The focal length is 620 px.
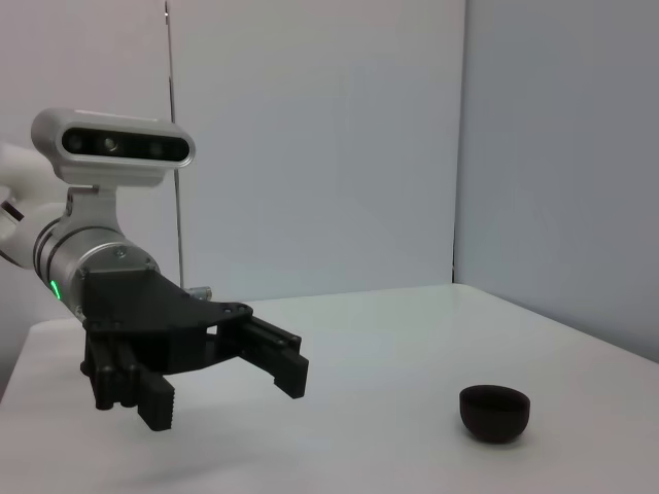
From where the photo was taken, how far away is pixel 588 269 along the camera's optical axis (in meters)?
0.722

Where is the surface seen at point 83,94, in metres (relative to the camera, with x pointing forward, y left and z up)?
(0.712, 0.285, 0.175)

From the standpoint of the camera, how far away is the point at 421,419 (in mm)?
496

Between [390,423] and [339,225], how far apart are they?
1.353 feet

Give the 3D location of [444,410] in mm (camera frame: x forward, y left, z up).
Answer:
(513, -89, -133)

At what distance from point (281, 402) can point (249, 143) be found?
38.2cm

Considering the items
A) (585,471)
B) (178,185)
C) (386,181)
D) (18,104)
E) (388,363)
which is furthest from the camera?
(386,181)

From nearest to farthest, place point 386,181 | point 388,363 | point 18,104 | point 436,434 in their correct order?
point 436,434, point 388,363, point 18,104, point 386,181

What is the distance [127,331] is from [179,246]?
47.7 centimetres

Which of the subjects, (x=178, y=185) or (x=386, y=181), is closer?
(x=178, y=185)

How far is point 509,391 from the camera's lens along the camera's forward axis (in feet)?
1.584

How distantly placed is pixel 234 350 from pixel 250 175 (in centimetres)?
45.7

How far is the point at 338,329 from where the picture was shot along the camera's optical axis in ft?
2.361

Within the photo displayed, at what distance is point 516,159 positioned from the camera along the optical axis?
0.808 metres

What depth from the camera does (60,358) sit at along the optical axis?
0.620 m

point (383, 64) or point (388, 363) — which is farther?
point (383, 64)

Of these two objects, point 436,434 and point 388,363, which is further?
point 388,363

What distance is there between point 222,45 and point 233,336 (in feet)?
1.605

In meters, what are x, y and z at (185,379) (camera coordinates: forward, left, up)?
(0.572, 0.137, -0.120)

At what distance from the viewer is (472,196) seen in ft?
2.941

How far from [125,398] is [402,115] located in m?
0.642

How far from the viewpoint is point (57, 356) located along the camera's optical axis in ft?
2.055

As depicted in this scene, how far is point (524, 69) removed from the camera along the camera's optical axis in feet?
2.547
